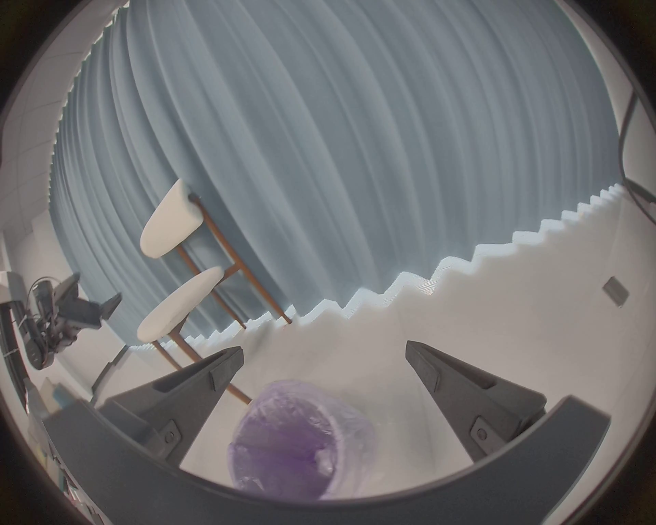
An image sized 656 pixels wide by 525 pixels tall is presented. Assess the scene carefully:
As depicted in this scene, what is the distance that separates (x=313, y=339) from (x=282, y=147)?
73.5cm

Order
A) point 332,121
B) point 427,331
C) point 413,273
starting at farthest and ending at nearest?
1. point 413,273
2. point 427,331
3. point 332,121

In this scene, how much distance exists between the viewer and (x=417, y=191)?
1.600 feet

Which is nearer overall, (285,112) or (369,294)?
(285,112)

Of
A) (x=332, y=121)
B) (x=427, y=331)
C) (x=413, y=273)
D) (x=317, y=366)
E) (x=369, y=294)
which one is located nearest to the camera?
(x=332, y=121)

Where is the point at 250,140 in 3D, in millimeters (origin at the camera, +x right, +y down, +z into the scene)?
(-234, -370, 444)

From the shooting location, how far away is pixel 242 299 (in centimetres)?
89.7

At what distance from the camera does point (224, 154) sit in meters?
0.523

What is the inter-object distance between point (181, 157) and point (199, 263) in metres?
0.501

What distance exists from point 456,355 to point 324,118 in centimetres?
77.9

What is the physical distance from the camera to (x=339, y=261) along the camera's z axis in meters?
0.702

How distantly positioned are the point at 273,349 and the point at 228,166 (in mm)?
782

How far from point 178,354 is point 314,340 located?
1190mm

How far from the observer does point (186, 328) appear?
40.28 inches

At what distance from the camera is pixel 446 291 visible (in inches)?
23.21

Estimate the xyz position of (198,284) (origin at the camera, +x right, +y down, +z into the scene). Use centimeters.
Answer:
(-40.5, 6.9, 47.7)

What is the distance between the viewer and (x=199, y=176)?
576 millimetres

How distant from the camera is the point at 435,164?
501mm

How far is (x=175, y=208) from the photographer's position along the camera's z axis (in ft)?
1.536

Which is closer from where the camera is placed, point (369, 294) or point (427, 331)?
point (427, 331)

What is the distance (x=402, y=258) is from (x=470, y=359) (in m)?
0.444

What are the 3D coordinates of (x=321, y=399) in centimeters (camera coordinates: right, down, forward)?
(-1.0, 23.7, 26.1)

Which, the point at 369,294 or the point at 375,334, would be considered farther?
the point at 369,294
